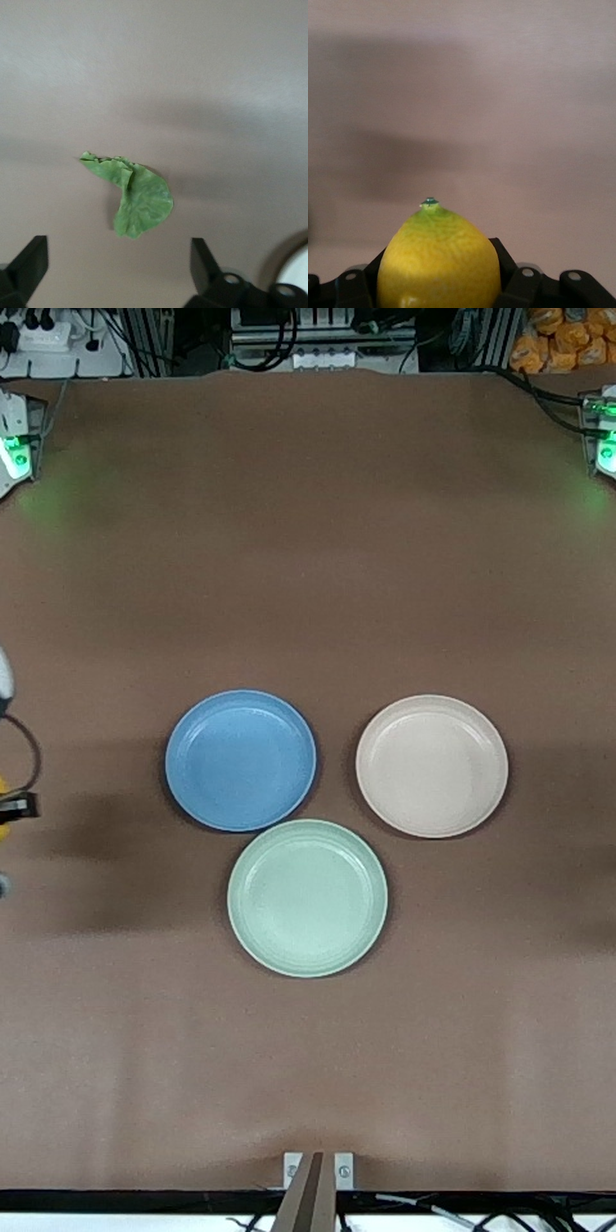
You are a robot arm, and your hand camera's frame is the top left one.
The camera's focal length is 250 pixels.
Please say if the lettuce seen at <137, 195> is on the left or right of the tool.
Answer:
right
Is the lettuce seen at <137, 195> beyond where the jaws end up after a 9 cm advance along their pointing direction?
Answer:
yes
